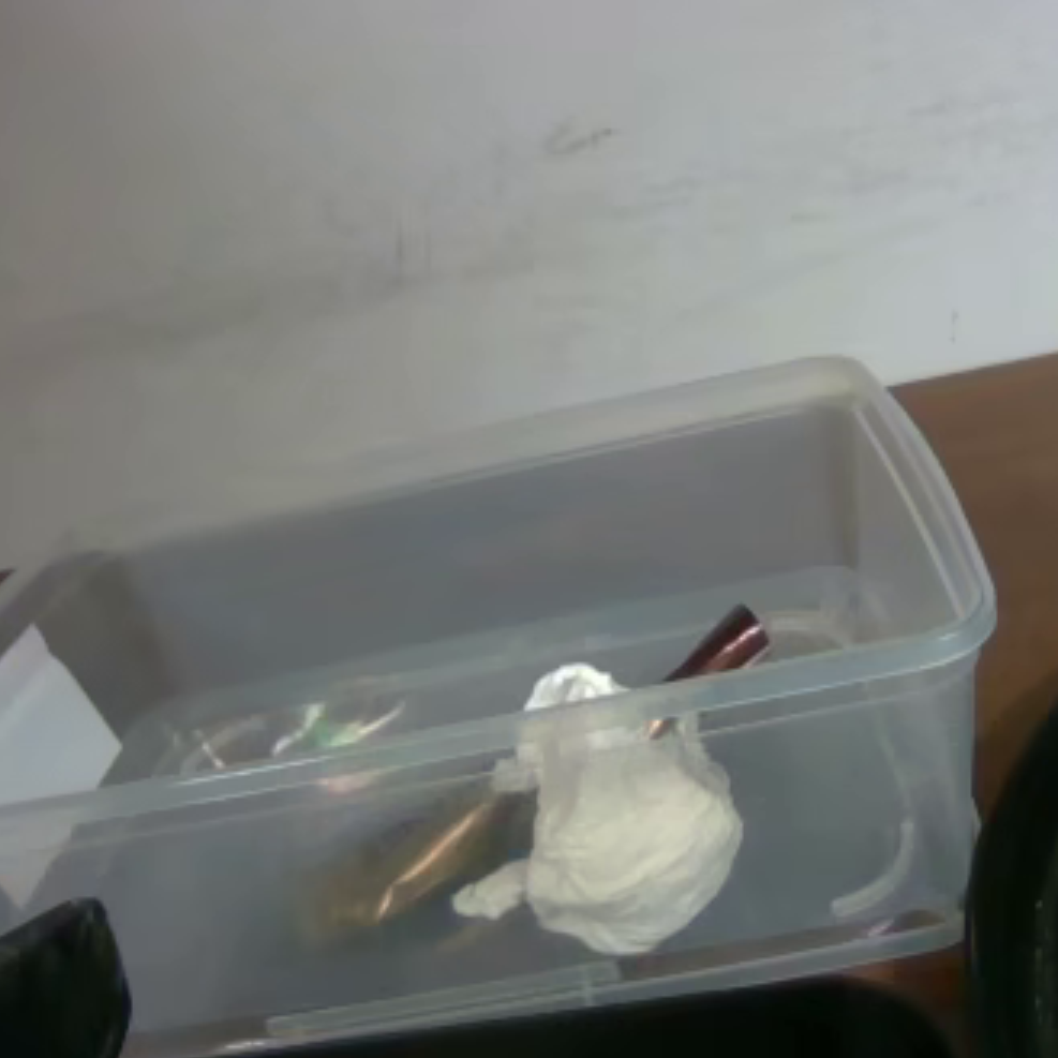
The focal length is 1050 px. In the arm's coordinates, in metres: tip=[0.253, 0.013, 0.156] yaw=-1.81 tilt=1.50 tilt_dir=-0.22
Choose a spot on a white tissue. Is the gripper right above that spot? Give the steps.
White tissue: at (619, 879)
Where the gripper would land: below the picture
Error right in the picture ≈ -0.034 m
Error up in the picture ≈ 0.135 m
Picture right, in the arm's axes = (cos(yaw), sin(yaw)) = (cos(-1.81), sin(-1.81)) = (-0.237, -0.972)
Picture up, in the arm's axes = (-sin(yaw), cos(yaw)) = (0.972, -0.237)
Move = error right × picture right + error up × picture up = -0.034 × (-0.237, -0.972) + 0.135 × (0.972, -0.237) = (0.139, 0.001) m
Target = tip + move = (0.253, 0.013) + (0.139, 0.001) = (0.392, 0.014) m
Length of the move = √(0.139² + 0.001²) = 0.139 m
Lined up (within 0.02 m)? 0.139 ≥ 0.02, so no
